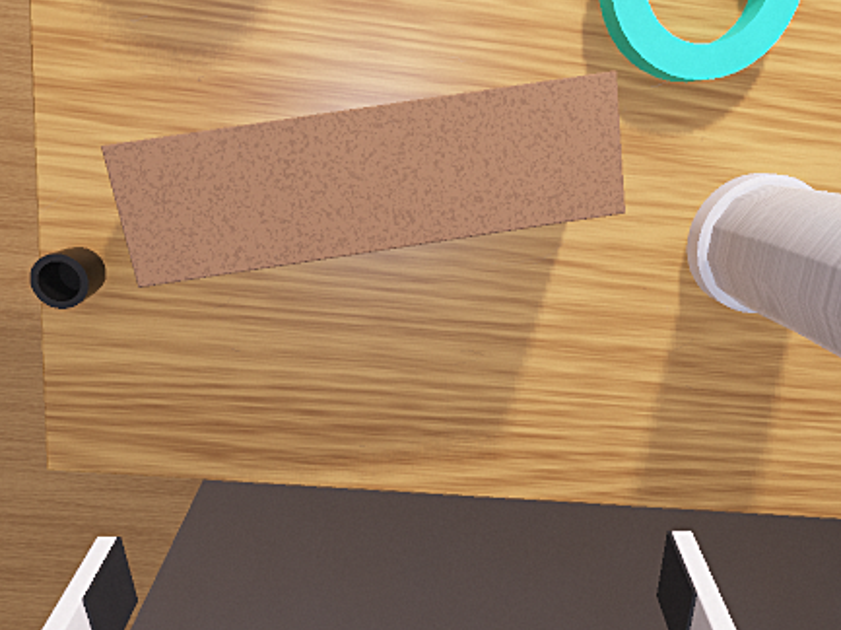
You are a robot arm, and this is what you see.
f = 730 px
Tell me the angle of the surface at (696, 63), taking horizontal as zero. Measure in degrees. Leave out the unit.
0
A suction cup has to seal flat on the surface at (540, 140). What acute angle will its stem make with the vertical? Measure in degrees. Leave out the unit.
0
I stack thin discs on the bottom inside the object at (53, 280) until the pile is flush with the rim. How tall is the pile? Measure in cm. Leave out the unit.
2.8
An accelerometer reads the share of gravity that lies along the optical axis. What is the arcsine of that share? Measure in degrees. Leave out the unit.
76
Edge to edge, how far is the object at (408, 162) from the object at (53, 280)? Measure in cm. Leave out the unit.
5.0
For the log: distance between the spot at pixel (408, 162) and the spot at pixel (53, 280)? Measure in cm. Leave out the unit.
24.2
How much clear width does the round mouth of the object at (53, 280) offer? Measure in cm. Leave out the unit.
2.4
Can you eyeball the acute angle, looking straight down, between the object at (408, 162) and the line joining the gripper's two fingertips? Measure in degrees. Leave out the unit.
7
